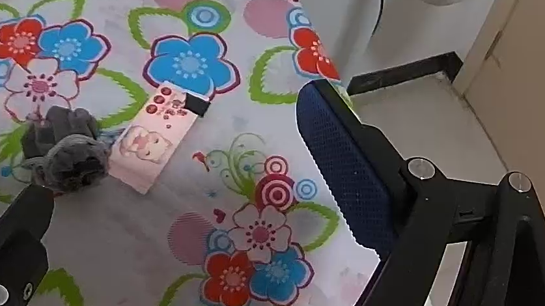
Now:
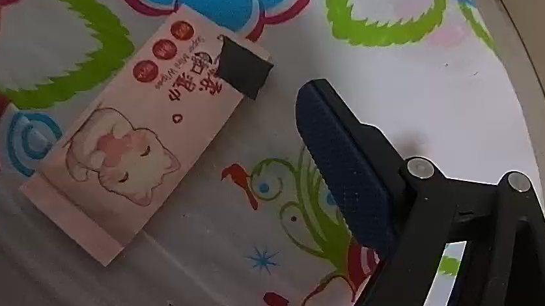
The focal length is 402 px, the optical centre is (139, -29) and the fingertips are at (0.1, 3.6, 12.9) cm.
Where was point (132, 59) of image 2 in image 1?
[145, 104]
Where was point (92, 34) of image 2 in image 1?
[130, 96]
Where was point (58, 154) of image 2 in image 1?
[115, 148]
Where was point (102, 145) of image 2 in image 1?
[136, 141]
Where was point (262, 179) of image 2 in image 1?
[211, 158]
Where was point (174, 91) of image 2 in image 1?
[165, 116]
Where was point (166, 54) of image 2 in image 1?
[160, 101]
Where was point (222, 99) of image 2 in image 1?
[187, 117]
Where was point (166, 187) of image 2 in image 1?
[166, 156]
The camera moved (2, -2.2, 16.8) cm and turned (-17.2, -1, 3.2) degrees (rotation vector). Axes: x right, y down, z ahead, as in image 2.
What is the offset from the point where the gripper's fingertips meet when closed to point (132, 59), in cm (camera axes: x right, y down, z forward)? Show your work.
Match in image 1: (145, 104)
Lens distortion: too large to triangulate
Estimated depth ~ 13.9 cm
Right of the camera = (x - centre x) * depth / focal length = (132 - 139) * 13.9 / 402 = -0.2 cm
Down from the camera = (y - centre y) * depth / focal length = (59 - (-29)) * 13.9 / 402 = 3.0 cm
From the fingertips = (right, down, depth) - fingertips = (-0.2, 3.0, 13.9) - (0.1, 3.6, 12.9) = (-0.3, -0.6, 1.0) cm
Is that point where the fingertips would close? maybe
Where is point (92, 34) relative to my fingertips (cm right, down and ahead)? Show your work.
Match in image 1: (130, 96)
Lens distortion: too large to triangulate
Estimated depth ~ 15.9 cm
Right of the camera = (x - centre x) * depth / focal length = (92 - 139) * 15.9 / 402 = -1.9 cm
Down from the camera = (y - centre y) * depth / focal length = (34 - (-29)) * 15.9 / 402 = 2.5 cm
From the fingertips = (right, down, depth) - fingertips = (-1.9, 2.5, 15.9) - (0.1, 3.6, 12.9) = (-2.0, -1.1, 3.0) cm
Is that point where the fingertips would close? no
